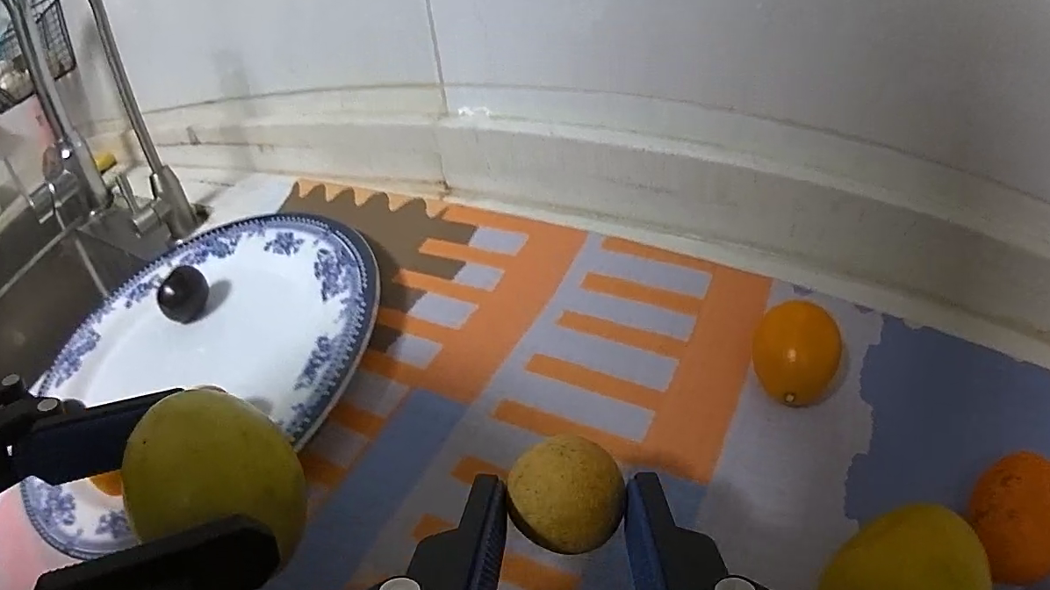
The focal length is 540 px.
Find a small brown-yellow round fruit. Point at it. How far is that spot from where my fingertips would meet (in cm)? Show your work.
Where the fingertips would meet: pixel (569, 493), depth ≈ 12.9 cm
Small brown-yellow round fruit: pixel (564, 485), depth ≈ 11.1 cm
Ahead = object depth − fingertip depth = 11.1 − 12.9 = -1.8 cm
Right of the fingertips ≈ -0.1 cm
Down from the fingertips ≈ -0.7 cm
Straight-line distance = √(ahead² + right² + down²) = √((-1.8)² + (-0.1)² + (-0.7)²) = 1.9 cm
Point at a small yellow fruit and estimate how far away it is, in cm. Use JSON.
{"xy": [915, 561], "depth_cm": 9.3}
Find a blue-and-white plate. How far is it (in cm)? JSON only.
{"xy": [281, 335], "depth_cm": 21.9}
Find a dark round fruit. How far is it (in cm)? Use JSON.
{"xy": [183, 291], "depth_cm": 22.8}
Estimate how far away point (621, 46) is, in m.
0.221
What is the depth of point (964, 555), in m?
0.090
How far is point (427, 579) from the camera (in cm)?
8.3
